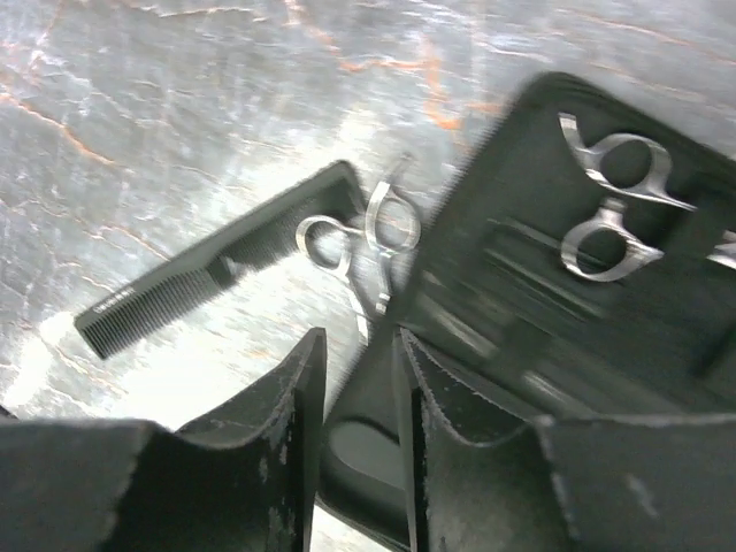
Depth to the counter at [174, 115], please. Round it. 0.21 m from the camera.
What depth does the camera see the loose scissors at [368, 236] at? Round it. About 0.21 m from the camera.
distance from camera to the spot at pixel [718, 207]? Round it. 0.17 m.
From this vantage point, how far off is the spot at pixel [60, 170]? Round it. The camera is 0.23 m from the spot at pixel [60, 170].
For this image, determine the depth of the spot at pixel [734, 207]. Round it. 0.17 m or so.
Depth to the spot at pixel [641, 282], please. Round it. It's 0.18 m away.
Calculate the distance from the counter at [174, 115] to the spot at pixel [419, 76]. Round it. Best guess: 0.12 m.
